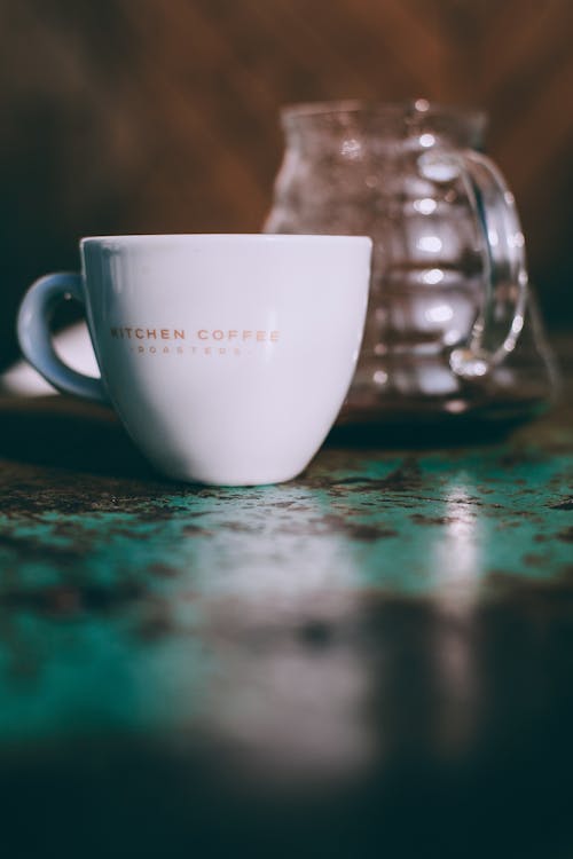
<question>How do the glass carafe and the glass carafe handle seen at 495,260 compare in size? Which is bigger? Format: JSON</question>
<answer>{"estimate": "glass carafe"}</answer>
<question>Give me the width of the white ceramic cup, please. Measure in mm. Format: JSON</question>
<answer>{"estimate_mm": 85}</answer>
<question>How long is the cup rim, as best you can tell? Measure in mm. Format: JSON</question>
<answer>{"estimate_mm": 97}</answer>
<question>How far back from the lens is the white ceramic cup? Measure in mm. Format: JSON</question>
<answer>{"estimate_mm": 550}</answer>
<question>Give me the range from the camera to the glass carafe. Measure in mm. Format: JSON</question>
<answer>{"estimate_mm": 676}</answer>
